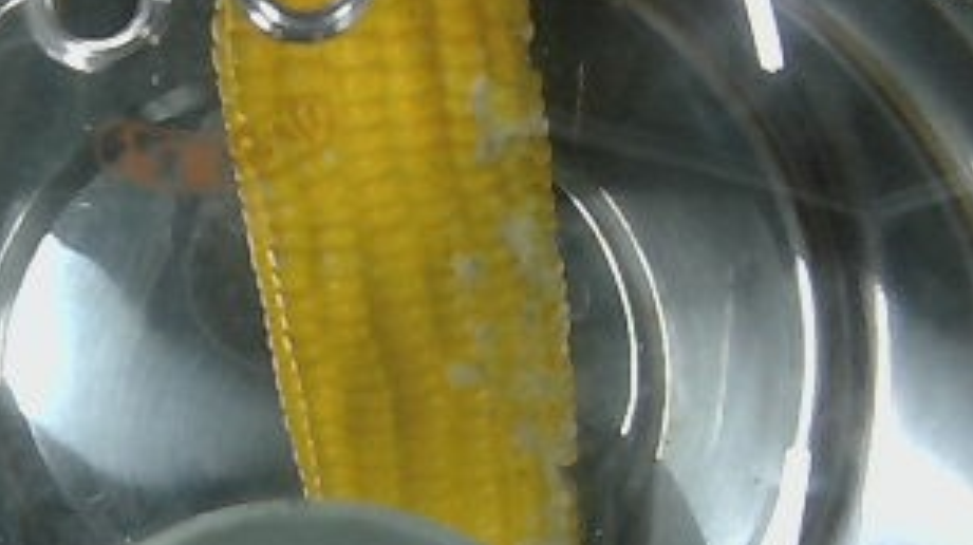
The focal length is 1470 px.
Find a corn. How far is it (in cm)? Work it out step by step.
Location: (388, 141)
Endpoints: (257, 281), (552, 239)
Size in the image = sqrt((552 - 257)^2 + (281 - 239)^2) = 298 px
Real size: about 4.7 cm
Distance = focal length * real size / size in the image = 1470 * 4.7 / 298 = 23.2 cm
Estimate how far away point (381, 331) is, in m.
0.228
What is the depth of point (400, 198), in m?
0.221
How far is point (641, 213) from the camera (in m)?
0.238
